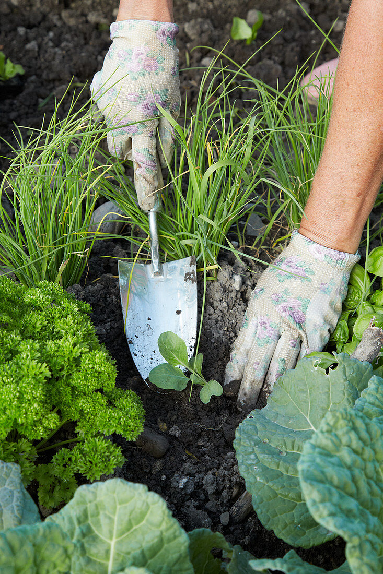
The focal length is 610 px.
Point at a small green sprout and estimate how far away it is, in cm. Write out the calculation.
Position in the image: (176, 373)
Edges: (158, 346), (211, 396)
Span in pixels = √((211 - 158)² + (396 - 346)²) = 73 px
True span ≈ 7.6 cm
Distance from the camera = focal length · true span / span in pixels = 610 · 7.6 / 73 = 63.5 cm
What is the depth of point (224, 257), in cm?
76.3
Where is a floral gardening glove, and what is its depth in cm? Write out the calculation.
Position in the image: (138, 97)
Edges: (138, 20), (142, 207)
Span in pixels = √((142 - 138)² + (207 - 20)²) = 187 px
True span ≈ 20.8 cm
Distance from the camera = focal length · true span / span in pixels = 610 · 20.8 / 187 = 67.9 cm
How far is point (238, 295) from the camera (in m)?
0.72
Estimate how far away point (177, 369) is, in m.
0.64
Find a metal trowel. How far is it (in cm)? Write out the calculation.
Position in the image: (158, 302)
Edges: (146, 382), (158, 199)
Span in pixels = √((158 - 146)² + (382 - 199)²) = 183 px
True span ≈ 21.1 cm
Distance from the camera = focal length · true span / span in pixels = 610 · 21.1 / 183 = 70.3 cm
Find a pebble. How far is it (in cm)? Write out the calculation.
Position in the image: (108, 218)
Edges: (91, 219), (126, 217)
Span in pixels = √((126 - 91)² + (219 - 217)²) = 35 px
True span ≈ 4.6 cm
Distance from the camera = focal length · true span / span in pixels = 610 · 4.6 / 35 = 80.2 cm
